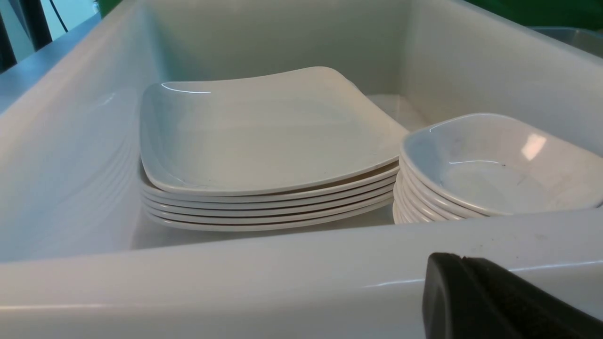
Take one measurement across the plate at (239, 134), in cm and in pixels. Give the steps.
Actual size: about 23.3 cm
Edge pixels: (140, 146), (393, 119)
Size in pixels = sqrt((393 - 140)^2 + (146 - 119)^2) = 254 px
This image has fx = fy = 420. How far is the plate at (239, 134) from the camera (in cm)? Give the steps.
Distance = focal length * actual size / size in pixels = 420 * 23.3 / 254 = 38.5 cm
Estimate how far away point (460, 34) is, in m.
0.468
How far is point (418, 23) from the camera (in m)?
0.559
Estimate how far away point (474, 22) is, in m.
0.445
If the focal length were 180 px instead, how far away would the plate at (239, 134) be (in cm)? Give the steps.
Distance = focal length * actual size / size in pixels = 180 * 23.3 / 254 = 16.5 cm
